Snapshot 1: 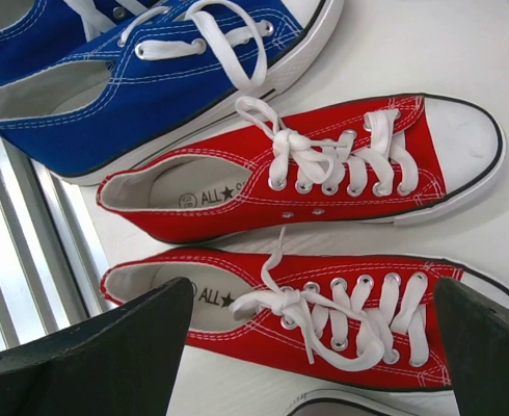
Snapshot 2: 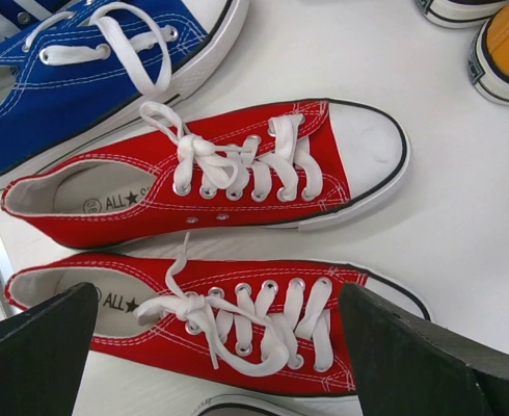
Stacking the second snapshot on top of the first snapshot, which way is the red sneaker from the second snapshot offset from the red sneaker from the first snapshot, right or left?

Left

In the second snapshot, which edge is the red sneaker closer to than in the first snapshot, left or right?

Left

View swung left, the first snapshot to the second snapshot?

No

